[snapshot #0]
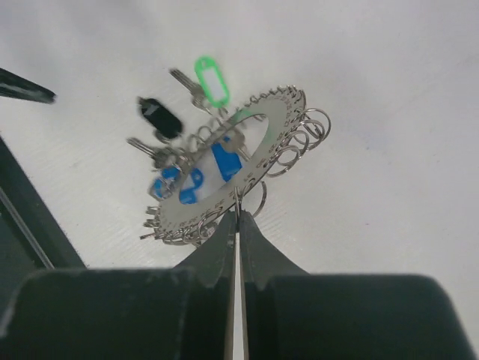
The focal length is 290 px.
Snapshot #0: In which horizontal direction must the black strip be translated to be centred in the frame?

Right

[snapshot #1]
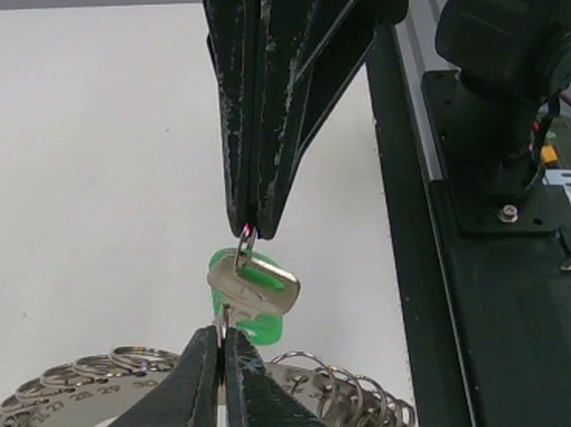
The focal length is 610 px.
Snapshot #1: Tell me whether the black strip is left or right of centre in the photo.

Right

